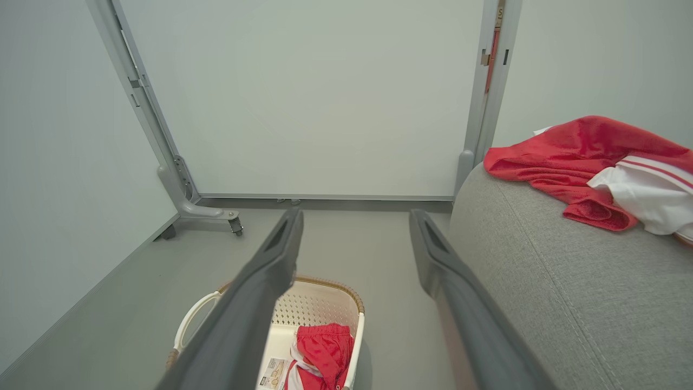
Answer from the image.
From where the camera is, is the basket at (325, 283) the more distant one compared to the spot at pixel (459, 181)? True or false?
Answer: false
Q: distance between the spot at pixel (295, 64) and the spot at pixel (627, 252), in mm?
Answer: approx. 751 mm
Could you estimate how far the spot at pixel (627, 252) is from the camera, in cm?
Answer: approx. 25.2 cm
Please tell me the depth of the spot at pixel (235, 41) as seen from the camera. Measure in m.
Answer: approx. 0.709 m
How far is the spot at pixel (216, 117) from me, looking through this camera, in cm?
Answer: approx. 83.4 cm
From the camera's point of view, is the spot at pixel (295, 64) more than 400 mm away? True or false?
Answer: true
